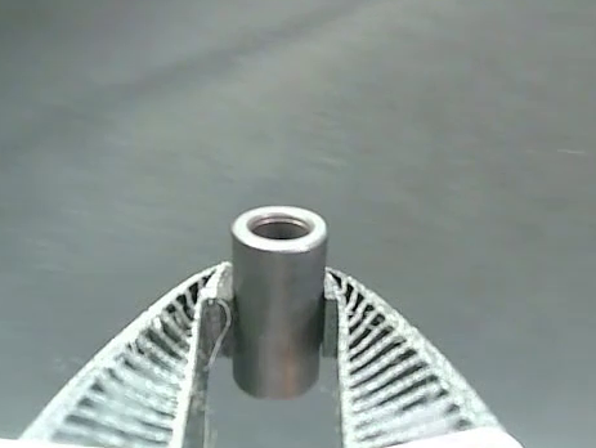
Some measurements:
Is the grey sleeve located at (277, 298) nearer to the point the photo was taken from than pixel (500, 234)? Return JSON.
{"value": true}

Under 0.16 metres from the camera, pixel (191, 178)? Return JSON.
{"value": false}

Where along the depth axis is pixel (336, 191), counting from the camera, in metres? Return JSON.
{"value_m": 0.250}

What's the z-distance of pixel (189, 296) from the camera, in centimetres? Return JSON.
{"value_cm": 11.9}

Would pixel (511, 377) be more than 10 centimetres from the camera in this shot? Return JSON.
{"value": true}

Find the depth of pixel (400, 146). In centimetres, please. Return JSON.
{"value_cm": 27.0}

